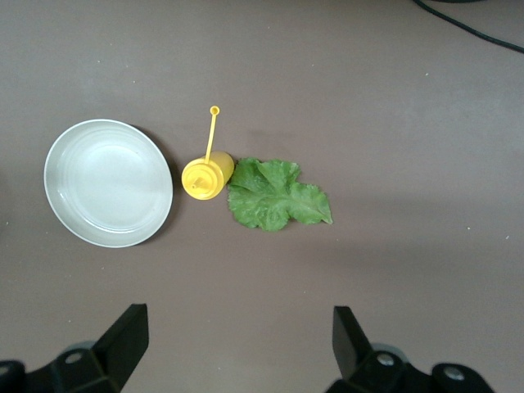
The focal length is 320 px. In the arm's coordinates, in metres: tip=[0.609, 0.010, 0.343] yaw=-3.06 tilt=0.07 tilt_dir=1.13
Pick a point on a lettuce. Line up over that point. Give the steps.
Lettuce: pixel (274, 195)
Spot straight below the gripper: (261, 199)
Error right in the picture ≈ 0.020 m
Error up in the picture ≈ 0.006 m
Picture right, in the arm's axes = (cos(yaw), sin(yaw)) = (cos(-3.06), sin(-3.06)) = (-0.997, -0.082)
Picture up, in the arm's axes = (-sin(yaw), cos(yaw)) = (0.082, -0.997)
Move = error right · picture right + error up · picture up = 0.020 · (-0.997, -0.082) + 0.006 · (0.082, -0.997) = (-0.019, -0.008) m
Goal = tip + move = (0.609, 0.010) + (-0.019, -0.008) = (0.590, 0.002) m
Length of the move = √((-0.019)² + (-0.008)²) = 0.021 m
Lined up to begin with (within 0.02 m)? 0.021 ≥ 0.02, so no
